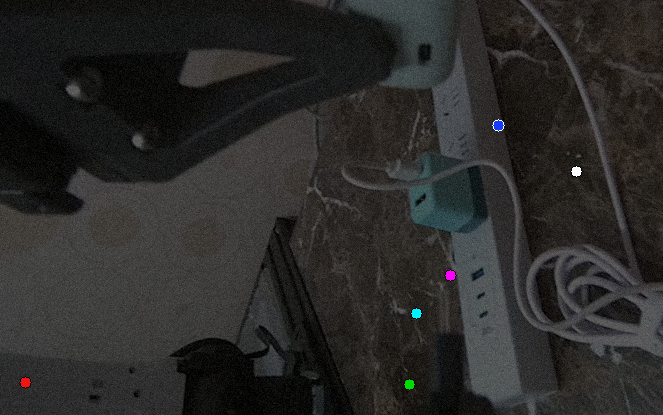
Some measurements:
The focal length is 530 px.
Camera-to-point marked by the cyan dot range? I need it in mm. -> approximately 450 millimeters
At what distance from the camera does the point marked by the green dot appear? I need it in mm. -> approximately 449 millimeters
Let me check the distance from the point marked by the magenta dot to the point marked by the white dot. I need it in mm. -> approximately 143 millimeters
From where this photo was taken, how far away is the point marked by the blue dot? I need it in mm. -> approximately 373 millimeters
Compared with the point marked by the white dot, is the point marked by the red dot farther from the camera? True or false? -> true
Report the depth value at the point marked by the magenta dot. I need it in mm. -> approximately 416 millimeters
